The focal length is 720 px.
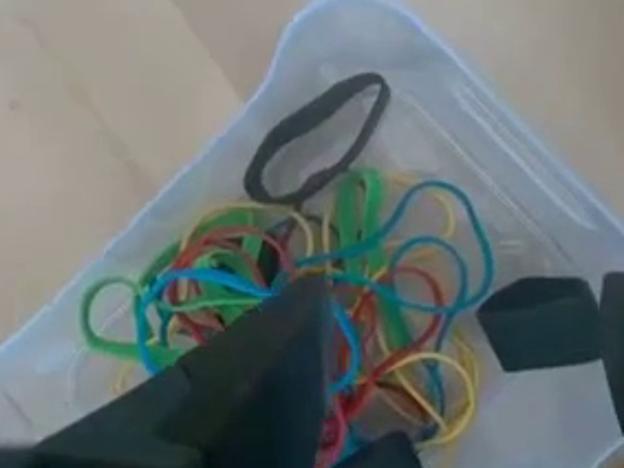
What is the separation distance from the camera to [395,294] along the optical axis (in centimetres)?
24.8

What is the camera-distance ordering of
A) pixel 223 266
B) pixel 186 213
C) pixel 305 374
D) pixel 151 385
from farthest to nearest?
pixel 186 213
pixel 223 266
pixel 305 374
pixel 151 385

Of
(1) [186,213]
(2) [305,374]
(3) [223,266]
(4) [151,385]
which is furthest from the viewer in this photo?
(1) [186,213]

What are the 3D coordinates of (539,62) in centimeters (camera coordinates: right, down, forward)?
(8.2, -6.1, 24.6)

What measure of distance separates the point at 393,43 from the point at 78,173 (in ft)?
0.414

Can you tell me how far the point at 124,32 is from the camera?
0.266 metres

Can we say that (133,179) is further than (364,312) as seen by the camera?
Yes

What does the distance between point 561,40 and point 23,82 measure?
19.9 cm

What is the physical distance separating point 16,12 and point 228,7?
0.080 metres

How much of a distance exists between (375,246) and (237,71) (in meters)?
0.081

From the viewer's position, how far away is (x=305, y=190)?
254 millimetres

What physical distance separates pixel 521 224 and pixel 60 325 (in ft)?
0.572

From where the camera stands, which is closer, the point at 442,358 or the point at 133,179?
the point at 442,358

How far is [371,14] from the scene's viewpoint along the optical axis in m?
0.253

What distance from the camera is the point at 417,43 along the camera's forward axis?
0.251m

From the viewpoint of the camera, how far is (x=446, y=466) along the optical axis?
0.259m

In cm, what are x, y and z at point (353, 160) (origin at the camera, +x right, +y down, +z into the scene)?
(1.6, -2.7, 25.3)

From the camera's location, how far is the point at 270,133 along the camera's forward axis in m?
0.248

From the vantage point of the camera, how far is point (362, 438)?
9.73 inches

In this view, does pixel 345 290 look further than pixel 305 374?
Yes

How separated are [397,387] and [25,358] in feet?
0.460

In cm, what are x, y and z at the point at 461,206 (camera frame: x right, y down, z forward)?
(5.5, -1.0, 25.3)

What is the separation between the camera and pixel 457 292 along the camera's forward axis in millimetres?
254
